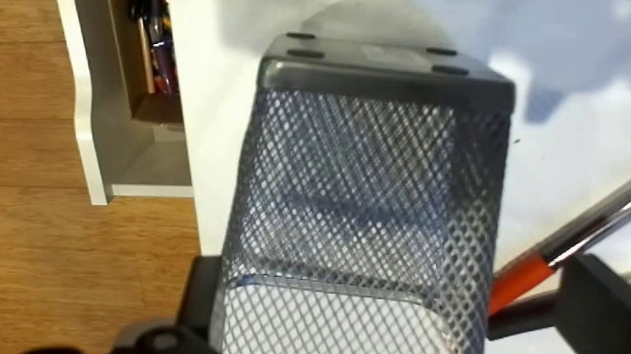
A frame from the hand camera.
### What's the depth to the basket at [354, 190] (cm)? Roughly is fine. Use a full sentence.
The basket at [354, 190] appears at a camera distance of 18 cm.

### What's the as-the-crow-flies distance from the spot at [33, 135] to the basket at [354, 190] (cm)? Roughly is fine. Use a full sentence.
The straight-line distance between the spot at [33, 135] and the basket at [354, 190] is 111 cm.

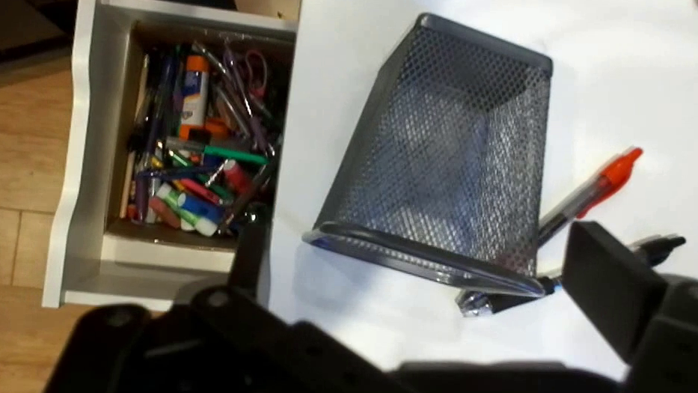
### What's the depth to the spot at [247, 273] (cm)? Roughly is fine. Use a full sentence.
The spot at [247, 273] appears at a camera distance of 13 cm.

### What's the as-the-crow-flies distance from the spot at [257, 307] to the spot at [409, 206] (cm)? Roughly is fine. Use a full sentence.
The straight-line distance between the spot at [257, 307] and the spot at [409, 206] is 14 cm.

